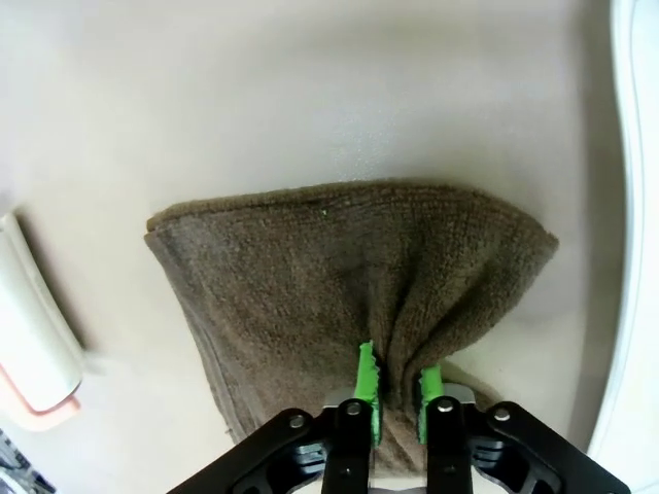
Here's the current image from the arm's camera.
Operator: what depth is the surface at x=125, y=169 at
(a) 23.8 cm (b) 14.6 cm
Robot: b
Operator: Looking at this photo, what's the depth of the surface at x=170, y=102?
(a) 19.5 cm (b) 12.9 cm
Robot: b
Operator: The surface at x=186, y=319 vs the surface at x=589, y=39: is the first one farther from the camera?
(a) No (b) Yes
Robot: b
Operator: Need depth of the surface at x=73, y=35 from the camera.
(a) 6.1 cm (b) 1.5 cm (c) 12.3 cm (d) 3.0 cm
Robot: c
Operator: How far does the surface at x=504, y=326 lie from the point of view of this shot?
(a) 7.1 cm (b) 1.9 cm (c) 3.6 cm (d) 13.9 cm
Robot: d
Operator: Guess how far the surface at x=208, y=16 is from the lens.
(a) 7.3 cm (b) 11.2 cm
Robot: b
